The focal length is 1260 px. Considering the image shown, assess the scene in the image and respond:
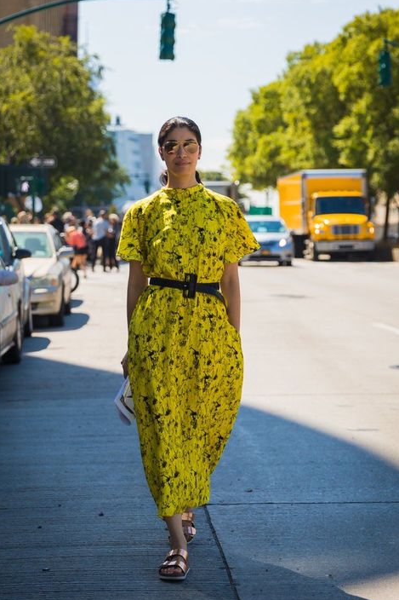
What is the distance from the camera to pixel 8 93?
50906mm

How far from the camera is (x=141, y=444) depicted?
16.6 ft

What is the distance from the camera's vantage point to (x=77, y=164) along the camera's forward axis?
54.1m

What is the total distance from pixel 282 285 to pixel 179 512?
78.5 ft

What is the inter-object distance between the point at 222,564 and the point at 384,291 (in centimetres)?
2096

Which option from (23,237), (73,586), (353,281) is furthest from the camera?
(353,281)

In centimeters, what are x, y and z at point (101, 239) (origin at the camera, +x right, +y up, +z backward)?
(-285, 177, -3678)

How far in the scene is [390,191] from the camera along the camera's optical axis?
197 feet

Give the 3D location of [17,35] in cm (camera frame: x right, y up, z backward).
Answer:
(-760, 1102, -5275)

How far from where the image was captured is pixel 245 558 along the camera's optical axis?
17.1 feet

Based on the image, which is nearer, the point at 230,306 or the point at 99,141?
the point at 230,306

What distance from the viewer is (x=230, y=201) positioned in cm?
515

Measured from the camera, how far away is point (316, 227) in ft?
152

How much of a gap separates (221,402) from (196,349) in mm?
261

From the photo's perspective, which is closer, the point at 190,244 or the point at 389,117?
the point at 190,244

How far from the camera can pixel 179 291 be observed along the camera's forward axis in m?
5.00

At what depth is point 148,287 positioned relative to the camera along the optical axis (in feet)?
16.6

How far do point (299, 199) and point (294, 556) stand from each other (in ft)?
144

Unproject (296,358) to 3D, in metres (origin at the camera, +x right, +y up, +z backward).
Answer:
(1.01, -0.61, -13.21)

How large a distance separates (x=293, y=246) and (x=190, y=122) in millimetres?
47922

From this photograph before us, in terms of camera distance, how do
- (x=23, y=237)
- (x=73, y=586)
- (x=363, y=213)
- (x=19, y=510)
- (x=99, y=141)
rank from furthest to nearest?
1. (x=99, y=141)
2. (x=363, y=213)
3. (x=23, y=237)
4. (x=19, y=510)
5. (x=73, y=586)

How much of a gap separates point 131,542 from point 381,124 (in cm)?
5396

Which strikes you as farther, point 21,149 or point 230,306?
point 21,149
